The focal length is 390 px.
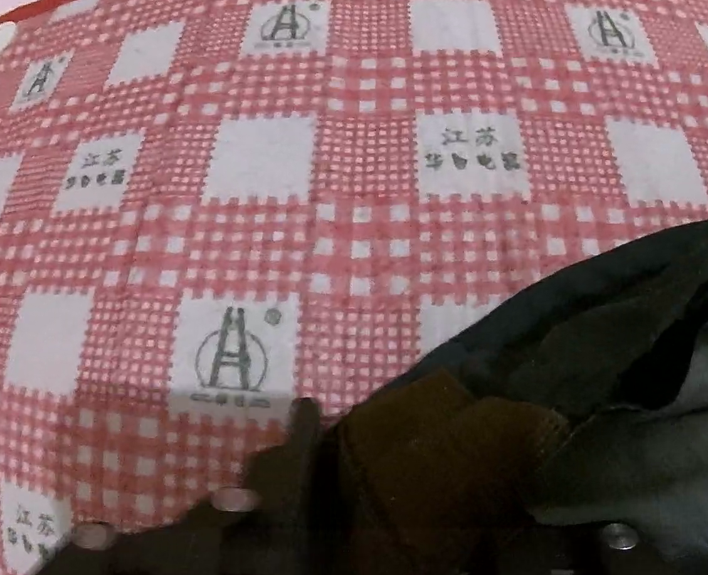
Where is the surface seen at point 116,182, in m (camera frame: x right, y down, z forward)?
(-0.107, -0.047, 0.149)

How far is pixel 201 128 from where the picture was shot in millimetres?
156

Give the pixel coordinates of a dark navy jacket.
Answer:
(641,300)

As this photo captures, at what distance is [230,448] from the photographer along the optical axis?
116mm

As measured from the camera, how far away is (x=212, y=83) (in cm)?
16.3

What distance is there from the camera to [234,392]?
0.122 meters

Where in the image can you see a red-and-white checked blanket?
(259,162)

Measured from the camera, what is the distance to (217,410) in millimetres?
120

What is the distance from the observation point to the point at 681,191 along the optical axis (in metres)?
0.128

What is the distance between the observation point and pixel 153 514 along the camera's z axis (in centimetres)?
11.0

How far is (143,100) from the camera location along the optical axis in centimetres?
16.4

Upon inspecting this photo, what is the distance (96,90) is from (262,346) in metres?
0.184

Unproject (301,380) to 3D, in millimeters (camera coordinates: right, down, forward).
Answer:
(-17, 30, 122)
